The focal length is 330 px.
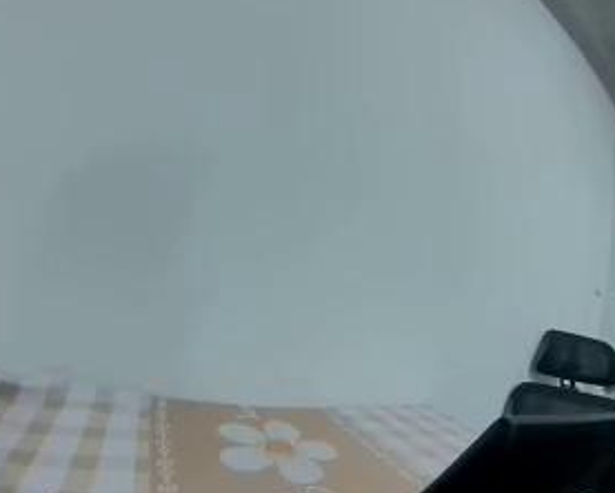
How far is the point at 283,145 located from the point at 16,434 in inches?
23.78

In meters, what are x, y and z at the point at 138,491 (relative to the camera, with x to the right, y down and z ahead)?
(-0.167, 0.230, 0.243)

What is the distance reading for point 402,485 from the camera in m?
0.347

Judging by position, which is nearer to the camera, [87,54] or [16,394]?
[16,394]

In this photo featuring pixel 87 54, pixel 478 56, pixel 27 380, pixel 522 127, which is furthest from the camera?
pixel 522 127

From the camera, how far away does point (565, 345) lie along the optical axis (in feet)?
3.388

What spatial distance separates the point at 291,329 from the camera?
0.607 meters

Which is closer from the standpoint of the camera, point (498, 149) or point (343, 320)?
point (343, 320)

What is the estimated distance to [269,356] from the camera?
583mm

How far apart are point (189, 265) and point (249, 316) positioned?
0.137m

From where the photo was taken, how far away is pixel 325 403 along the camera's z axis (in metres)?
0.629

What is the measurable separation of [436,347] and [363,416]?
0.297 meters

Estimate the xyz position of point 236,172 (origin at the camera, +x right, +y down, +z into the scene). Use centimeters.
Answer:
(-12.0, -13.0, 58.1)

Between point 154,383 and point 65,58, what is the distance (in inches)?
22.12

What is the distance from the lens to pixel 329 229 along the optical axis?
2.150 feet

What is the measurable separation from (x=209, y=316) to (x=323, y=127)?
0.415m

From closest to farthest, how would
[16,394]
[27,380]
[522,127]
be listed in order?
1. [16,394]
2. [27,380]
3. [522,127]

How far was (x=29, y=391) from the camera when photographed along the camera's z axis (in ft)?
1.202

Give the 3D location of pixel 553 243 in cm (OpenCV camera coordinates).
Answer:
(87.7, -5.4, 107.8)

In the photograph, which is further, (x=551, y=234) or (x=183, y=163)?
(x=551, y=234)

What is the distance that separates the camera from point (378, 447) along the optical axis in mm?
460

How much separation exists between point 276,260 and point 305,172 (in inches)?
6.93

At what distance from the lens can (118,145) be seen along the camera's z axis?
1.635 ft
